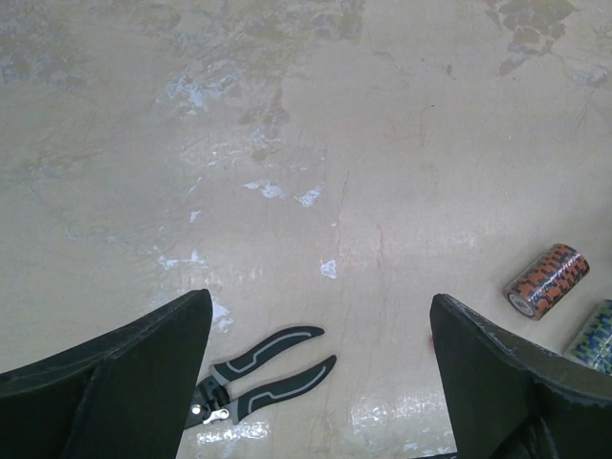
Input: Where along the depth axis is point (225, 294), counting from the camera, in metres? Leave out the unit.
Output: 0.384
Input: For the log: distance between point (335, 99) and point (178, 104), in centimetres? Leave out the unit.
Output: 15.0
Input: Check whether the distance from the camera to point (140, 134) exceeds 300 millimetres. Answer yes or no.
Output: Yes
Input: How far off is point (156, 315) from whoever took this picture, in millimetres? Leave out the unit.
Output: 118
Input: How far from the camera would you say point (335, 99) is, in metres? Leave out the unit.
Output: 0.404
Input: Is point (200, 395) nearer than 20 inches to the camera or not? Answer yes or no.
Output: Yes
